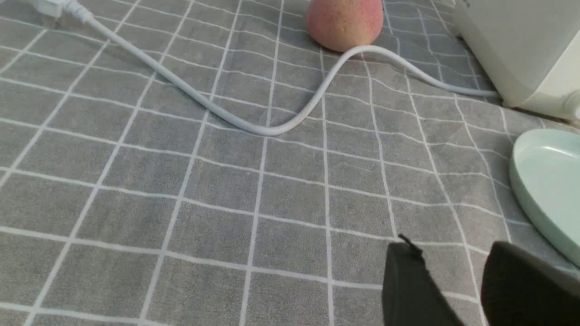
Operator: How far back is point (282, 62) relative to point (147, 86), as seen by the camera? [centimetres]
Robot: approx. 9 cm
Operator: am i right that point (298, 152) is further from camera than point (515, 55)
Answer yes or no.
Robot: no
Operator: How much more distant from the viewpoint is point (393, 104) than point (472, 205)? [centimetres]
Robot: approx. 8 cm
